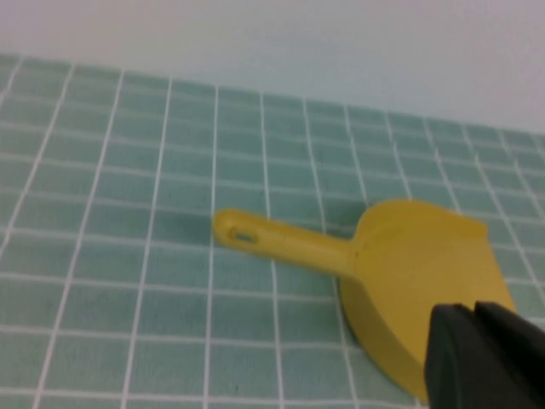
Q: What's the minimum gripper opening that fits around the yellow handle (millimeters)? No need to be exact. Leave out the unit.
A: 27
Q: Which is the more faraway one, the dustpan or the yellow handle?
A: dustpan
